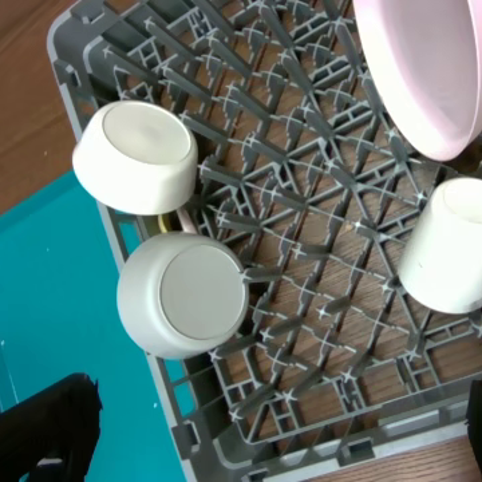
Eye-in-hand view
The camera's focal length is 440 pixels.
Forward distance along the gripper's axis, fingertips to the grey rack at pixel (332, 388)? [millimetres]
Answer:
244 mm.
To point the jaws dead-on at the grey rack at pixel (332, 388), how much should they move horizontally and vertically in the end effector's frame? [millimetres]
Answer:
46 mm right / 228 mm down.
